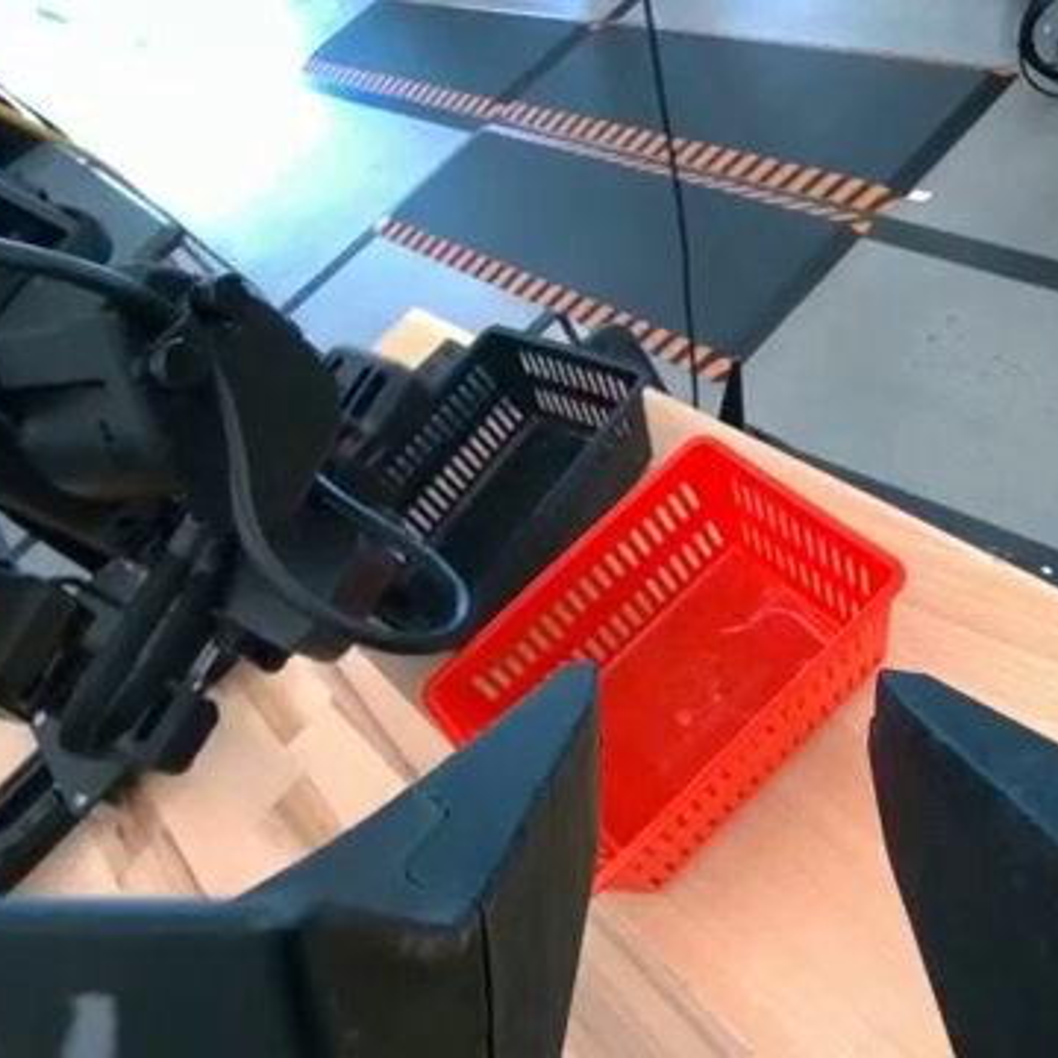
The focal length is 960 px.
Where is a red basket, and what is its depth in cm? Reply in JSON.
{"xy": [718, 592], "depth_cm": 41.7}
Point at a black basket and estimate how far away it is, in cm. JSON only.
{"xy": [524, 456], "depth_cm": 51.2}
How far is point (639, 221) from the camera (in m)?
2.21
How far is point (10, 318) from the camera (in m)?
0.25
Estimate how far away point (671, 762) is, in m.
0.38
